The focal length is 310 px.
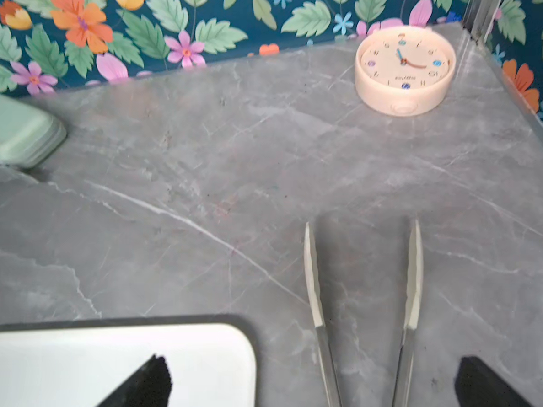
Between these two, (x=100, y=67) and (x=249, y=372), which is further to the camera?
(x=100, y=67)

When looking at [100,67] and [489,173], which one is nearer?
[489,173]

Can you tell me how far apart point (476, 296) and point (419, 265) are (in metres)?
0.063

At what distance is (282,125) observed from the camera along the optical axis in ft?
1.317

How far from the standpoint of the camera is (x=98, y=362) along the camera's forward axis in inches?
11.70

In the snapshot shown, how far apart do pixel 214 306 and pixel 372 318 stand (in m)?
0.147

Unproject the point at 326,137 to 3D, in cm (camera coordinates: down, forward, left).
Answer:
(-7.7, 37.7, -7.1)

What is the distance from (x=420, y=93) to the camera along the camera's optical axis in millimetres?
339

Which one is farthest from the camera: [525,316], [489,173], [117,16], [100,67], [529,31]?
[100,67]

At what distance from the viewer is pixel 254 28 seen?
482 millimetres

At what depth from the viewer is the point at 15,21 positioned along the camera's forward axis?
47.3 cm

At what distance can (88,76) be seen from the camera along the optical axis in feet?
1.768

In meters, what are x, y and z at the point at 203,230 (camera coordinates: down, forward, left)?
(0.027, 0.347, 0.070)

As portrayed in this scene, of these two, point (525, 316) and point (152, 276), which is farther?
point (152, 276)

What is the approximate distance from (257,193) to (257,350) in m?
0.154

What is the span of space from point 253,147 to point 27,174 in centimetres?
29.6

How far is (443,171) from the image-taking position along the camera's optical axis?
1.055 feet

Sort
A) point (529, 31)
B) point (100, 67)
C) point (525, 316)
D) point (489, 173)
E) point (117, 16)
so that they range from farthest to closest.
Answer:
point (100, 67)
point (117, 16)
point (529, 31)
point (489, 173)
point (525, 316)

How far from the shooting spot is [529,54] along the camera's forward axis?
38.5cm

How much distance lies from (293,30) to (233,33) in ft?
0.303

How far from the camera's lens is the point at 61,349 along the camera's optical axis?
1.018 feet

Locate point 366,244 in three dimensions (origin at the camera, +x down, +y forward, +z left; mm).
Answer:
(38, 301, -97)

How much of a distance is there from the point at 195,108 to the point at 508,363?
1.449 ft
